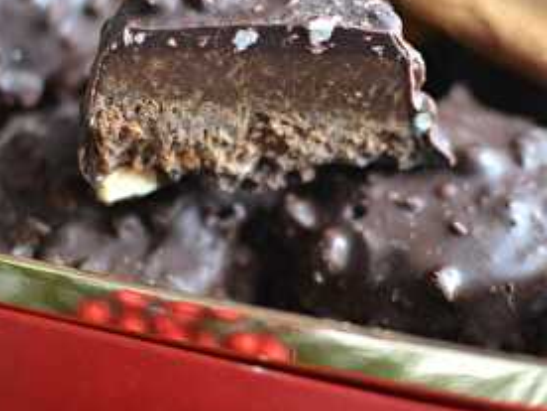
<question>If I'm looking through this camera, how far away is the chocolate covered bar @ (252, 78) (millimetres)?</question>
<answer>Around 220 mm.</answer>
